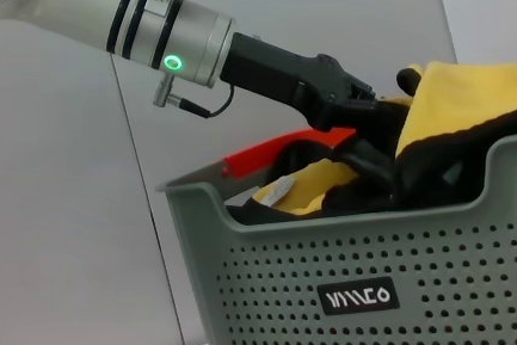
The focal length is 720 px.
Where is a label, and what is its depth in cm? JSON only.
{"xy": [369, 295], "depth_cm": 48.1}
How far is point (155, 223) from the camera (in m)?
0.77
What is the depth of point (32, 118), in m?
0.74
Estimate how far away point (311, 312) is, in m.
0.51
